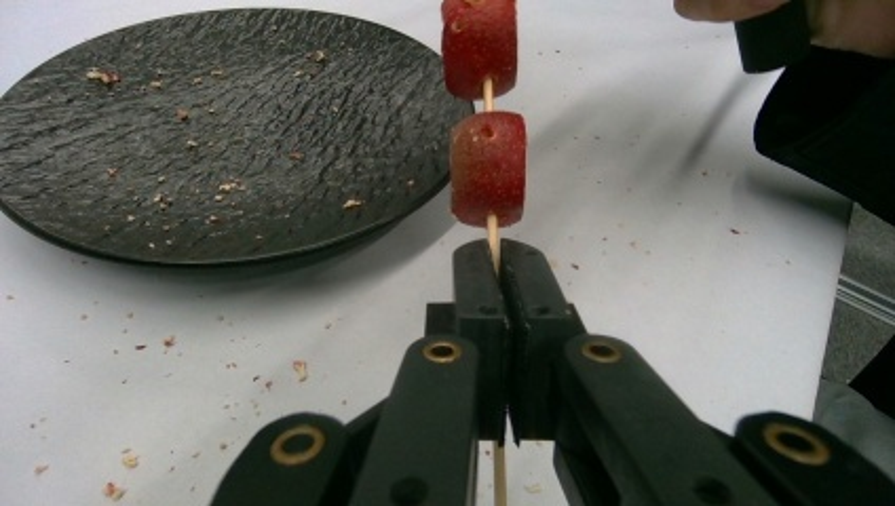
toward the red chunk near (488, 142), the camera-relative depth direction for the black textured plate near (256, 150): closer
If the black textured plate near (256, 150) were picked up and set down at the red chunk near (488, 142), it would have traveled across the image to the right.
